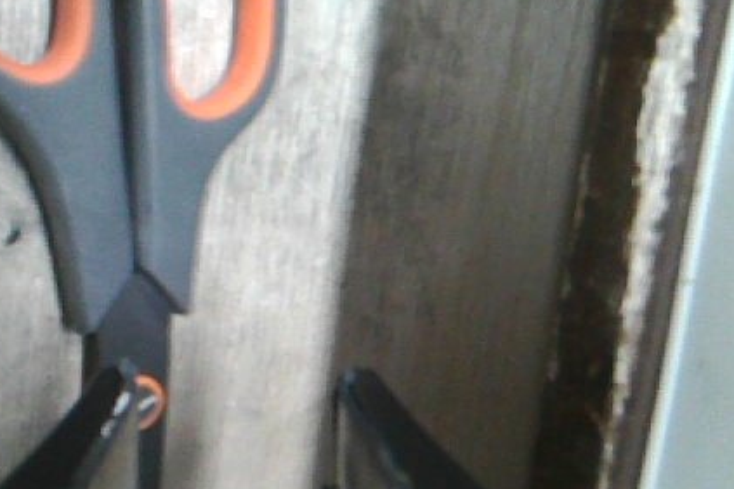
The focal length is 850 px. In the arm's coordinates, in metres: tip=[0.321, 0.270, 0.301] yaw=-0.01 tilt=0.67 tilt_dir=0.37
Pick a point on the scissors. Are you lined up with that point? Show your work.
Scissors: pixel (118, 148)
Going straight down, the gripper lands at: (68, 332)
Gap right in the image ≈ 0.011 m
Gap up in the image ≈ 0.036 m
Image right, in the arm's axes = (cos(yaw), sin(yaw)) = (cos(-0.01), sin(-0.01)) = (1.000, -0.010)
Image up, in the arm's axes = (-sin(yaw), cos(yaw)) = (0.010, 1.000)
Move = gap right · image right + gap up · image up = 0.011 · (1.000, -0.010) + 0.036 · (0.010, 1.000) = (0.011, 0.036) m
Goal = tip + move = (0.321, 0.270) + (0.011, 0.036) = (0.332, 0.306) m
Distance to move = √(0.011² + 0.036²) = 0.038 m
Lined up (within 0.02 m)? 0.038 ≥ 0.02, so no
